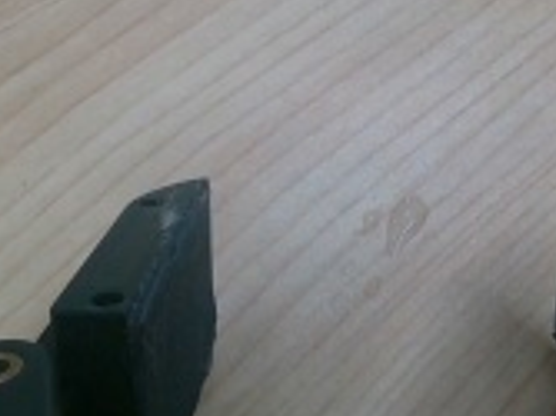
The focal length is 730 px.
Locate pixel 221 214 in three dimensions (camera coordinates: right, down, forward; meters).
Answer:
(-0.009, 0.001, 0.122)

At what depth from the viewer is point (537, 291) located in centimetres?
11.1

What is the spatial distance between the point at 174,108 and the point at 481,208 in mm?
58

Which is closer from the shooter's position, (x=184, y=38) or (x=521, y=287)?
(x=521, y=287)

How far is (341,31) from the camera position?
0.464 feet

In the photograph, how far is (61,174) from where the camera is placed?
127 mm

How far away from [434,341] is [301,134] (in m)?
0.044

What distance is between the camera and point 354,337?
109 mm

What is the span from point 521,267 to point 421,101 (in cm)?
3.6

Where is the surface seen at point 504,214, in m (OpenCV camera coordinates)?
(0.038, 0.001, 0.119)

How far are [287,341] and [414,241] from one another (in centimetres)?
2.6

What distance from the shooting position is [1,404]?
0.206ft

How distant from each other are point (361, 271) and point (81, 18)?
7.8cm

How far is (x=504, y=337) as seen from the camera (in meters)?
0.108

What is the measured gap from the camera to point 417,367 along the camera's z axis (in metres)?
0.106

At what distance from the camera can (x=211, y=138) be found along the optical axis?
0.130m

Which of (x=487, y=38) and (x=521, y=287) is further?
(x=487, y=38)

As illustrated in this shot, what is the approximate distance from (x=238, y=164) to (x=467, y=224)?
40mm

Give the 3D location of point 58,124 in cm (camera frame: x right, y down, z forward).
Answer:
(-3.9, -1.5, 13.3)

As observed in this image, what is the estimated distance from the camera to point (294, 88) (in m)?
0.135

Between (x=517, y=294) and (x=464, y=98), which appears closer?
(x=517, y=294)
